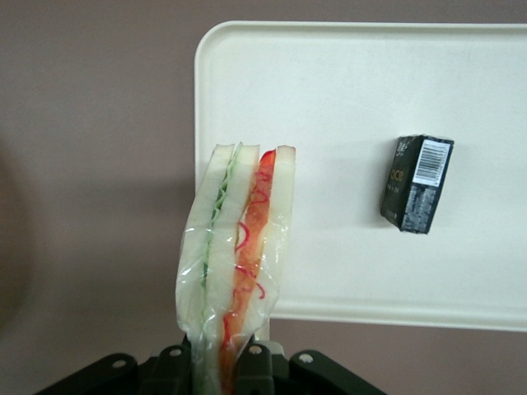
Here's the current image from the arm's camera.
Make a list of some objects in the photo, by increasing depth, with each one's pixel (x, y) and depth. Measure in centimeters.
small black box: [415, 182], 23.7 cm
white tray: [342, 95], 28.4 cm

